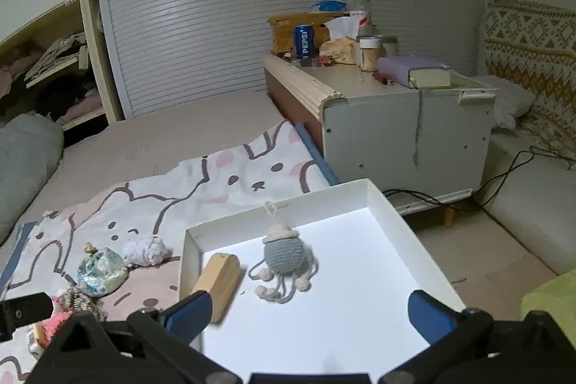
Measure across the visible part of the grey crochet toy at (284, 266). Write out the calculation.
True size ≈ 8.8 cm
Endpoints: (270, 301), (299, 233)
Apparent size = √((299 − 270)² + (301 − 233)²) = 74 px
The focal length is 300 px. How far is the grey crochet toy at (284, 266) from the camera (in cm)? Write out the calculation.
Depth = focal length × true size ÷ apparent size = 300 × 8.8 ÷ 74 = 35.7 cm
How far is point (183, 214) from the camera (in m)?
0.489
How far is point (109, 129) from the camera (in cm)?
97.4
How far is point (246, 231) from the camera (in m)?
0.421
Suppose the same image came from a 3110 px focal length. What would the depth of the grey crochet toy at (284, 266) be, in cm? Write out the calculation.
Depth = focal length × true size ÷ apparent size = 3110 × 8.8 ÷ 74 = 369.8 cm
